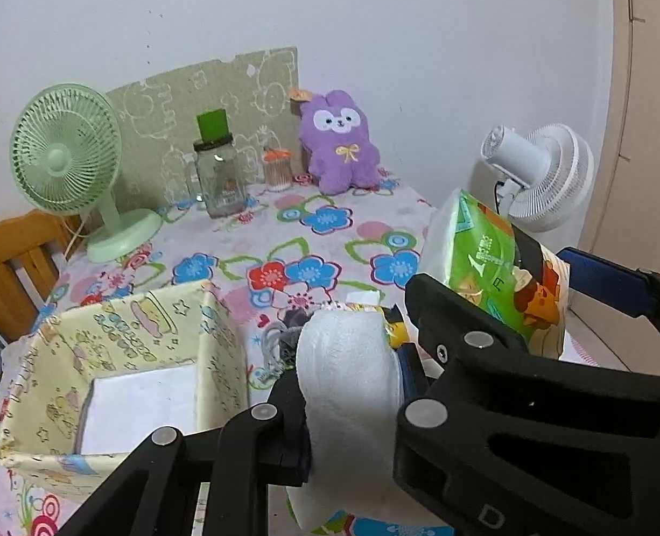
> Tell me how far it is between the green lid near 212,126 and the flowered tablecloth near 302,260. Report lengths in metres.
Approximately 0.281 m.
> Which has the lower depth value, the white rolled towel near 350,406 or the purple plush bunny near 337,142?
The white rolled towel is closer to the camera.
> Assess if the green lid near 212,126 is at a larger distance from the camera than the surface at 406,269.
Yes.
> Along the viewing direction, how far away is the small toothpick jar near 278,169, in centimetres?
Depth: 61.2 cm.
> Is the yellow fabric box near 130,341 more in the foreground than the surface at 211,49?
Yes.
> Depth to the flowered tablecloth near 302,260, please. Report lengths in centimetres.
Around 43.8 cm.
